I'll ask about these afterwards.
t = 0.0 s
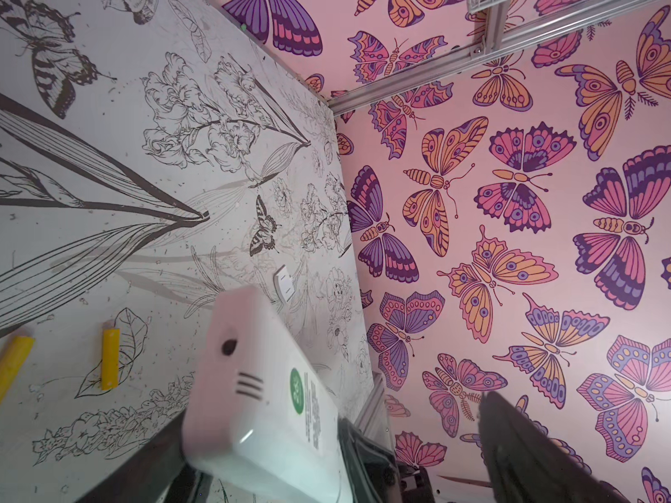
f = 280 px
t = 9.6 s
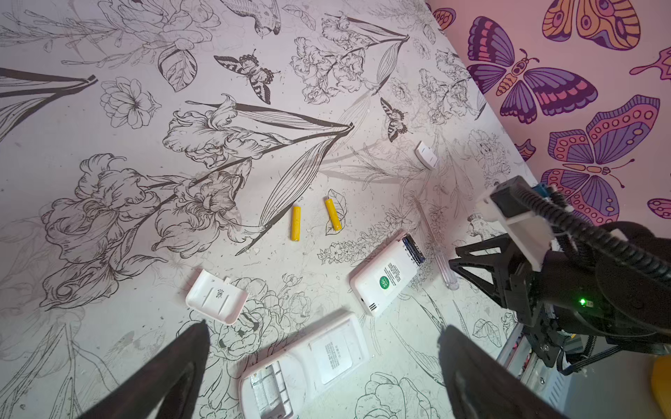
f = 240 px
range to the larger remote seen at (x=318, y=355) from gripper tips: 20 centimetres
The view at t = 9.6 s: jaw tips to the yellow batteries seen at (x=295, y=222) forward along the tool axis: 20 centimetres
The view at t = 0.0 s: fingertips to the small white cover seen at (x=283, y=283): 37 centimetres
